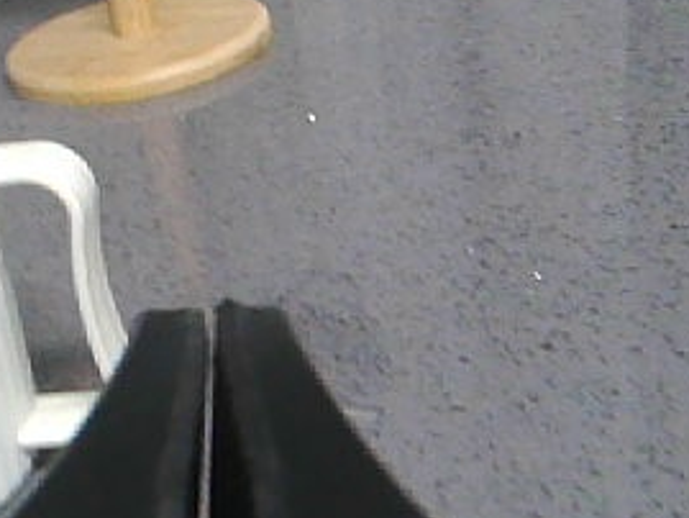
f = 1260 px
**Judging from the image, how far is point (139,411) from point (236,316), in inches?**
0.8 in.

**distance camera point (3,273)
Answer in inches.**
12.2 in.

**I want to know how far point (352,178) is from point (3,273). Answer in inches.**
6.9 in.

